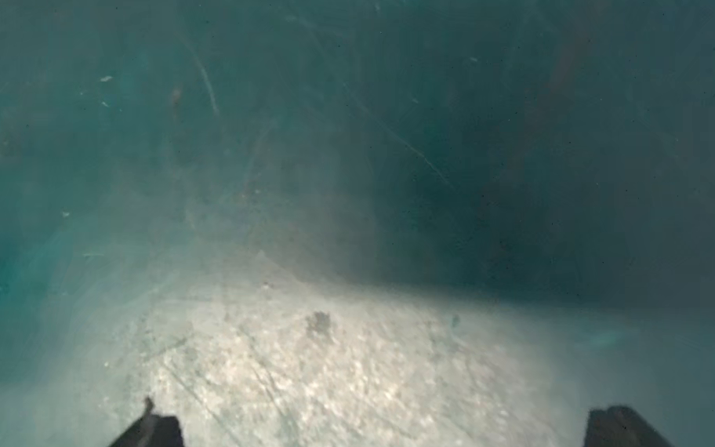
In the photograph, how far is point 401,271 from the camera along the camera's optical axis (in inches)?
6.91

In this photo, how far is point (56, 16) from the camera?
0.603ft

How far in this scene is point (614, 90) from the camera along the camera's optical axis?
0.163m

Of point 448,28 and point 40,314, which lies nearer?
point 448,28

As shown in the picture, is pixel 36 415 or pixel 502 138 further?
pixel 36 415

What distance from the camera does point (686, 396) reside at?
167 mm

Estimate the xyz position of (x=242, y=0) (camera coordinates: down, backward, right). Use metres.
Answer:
(-0.072, -0.175, -0.039)

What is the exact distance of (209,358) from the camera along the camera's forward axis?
0.609 feet

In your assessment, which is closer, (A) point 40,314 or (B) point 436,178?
(B) point 436,178

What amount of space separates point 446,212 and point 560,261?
1.53 inches

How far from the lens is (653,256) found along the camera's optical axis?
0.165 meters

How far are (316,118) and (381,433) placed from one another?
99mm

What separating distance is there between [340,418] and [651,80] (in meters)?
0.143

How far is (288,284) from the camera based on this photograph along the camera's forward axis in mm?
180

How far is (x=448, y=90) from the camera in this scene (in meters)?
0.169

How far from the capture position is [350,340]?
0.179 m

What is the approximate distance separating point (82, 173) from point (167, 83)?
1.66 inches

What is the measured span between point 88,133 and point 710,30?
0.685ft

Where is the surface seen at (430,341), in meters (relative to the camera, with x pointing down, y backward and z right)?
(0.035, -0.176, 0.024)

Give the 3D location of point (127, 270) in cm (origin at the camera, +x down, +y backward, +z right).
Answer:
(1.4, -18.7, -7.9)
